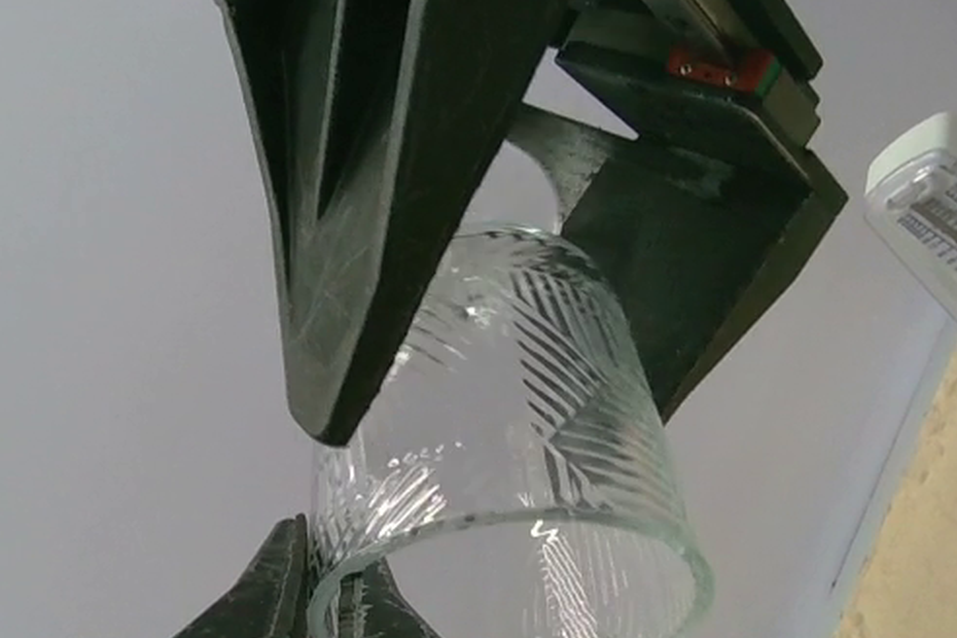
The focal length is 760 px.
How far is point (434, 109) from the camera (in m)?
0.099
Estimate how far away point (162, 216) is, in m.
0.496
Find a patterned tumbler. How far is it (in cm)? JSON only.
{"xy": [506, 471], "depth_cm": 11.4}
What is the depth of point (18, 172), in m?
0.484
